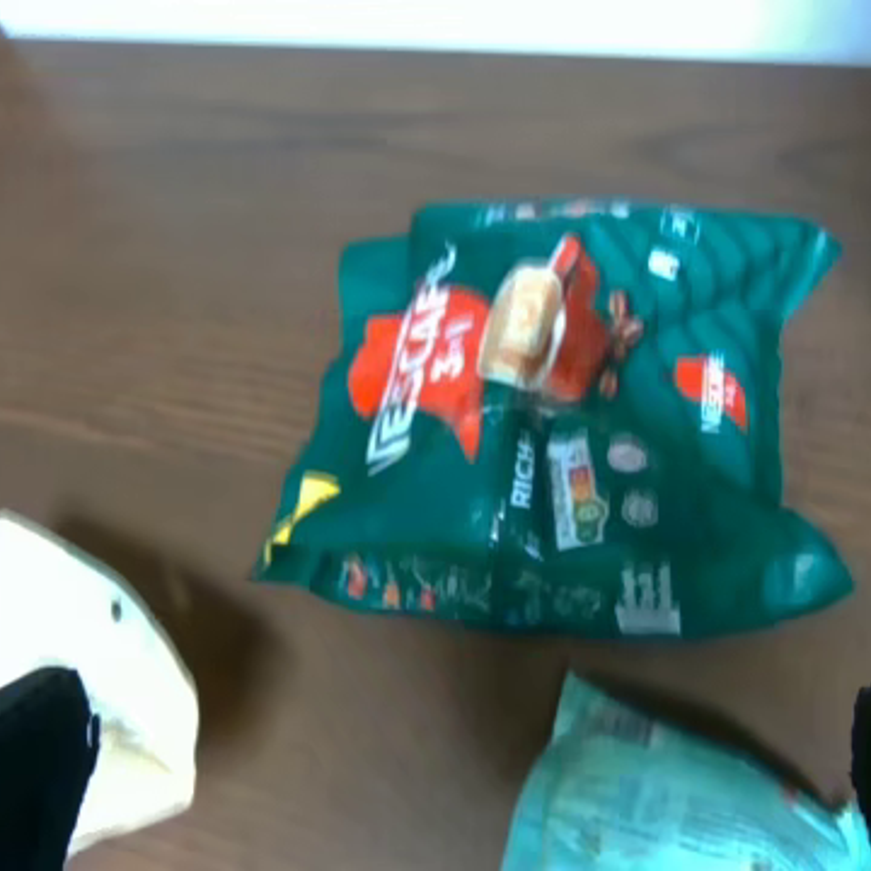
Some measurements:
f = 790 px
The gripper needs to line up with the packet at pixel x=531, y=492; what side-to-side move does that take? (in centimeters) Leave out the unit. Use signs: + is right.
+2.2
What's the camera's distance to the packet at pixel x=531, y=492? (in centimeters) Leave out the unit.
28.1
